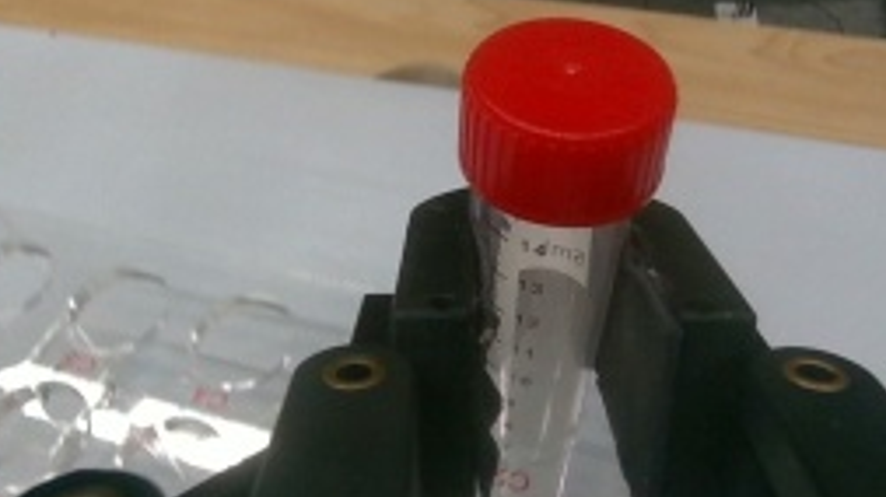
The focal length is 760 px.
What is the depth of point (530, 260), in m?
0.071
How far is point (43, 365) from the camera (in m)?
0.124
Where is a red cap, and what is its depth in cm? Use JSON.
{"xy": [565, 85], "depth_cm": 6.0}
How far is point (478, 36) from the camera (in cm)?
33.9
